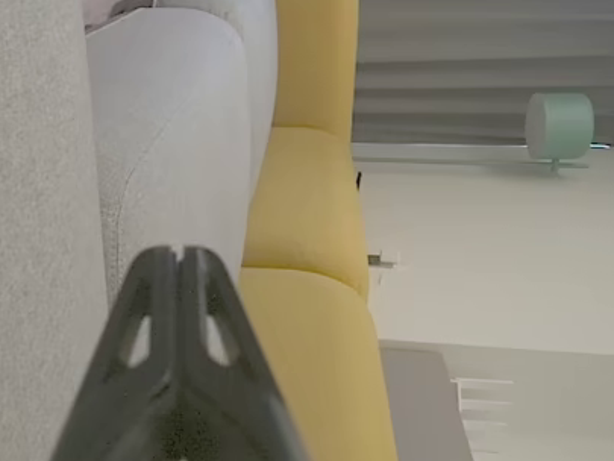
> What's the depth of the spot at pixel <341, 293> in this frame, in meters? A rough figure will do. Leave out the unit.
1.75
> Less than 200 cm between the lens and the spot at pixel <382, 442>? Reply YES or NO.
YES
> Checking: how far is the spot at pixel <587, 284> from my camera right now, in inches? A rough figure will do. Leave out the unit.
98
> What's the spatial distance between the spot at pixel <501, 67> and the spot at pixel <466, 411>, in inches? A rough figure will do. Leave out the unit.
85
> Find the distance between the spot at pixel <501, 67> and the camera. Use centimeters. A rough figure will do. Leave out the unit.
375
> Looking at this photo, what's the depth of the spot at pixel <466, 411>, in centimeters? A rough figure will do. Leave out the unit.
208
